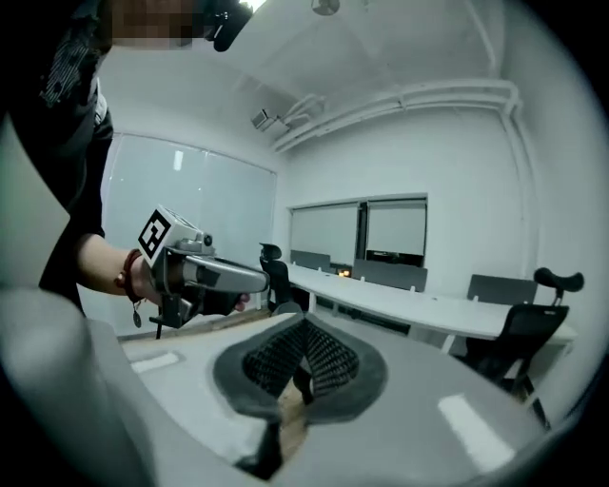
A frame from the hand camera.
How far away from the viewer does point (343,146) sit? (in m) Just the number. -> 1.830
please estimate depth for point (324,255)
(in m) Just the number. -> 1.989
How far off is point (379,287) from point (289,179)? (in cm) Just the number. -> 232.4
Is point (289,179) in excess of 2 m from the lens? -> yes
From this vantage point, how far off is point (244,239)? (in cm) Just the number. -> 209.8
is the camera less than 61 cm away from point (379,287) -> no
